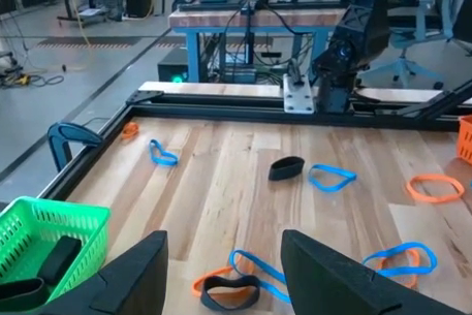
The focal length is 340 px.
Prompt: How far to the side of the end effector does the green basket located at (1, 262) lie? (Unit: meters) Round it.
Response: 0.21 m left.

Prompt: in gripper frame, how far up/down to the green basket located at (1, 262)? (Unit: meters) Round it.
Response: 0.13 m down.

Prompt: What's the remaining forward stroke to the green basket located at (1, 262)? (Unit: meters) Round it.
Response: 0.19 m.

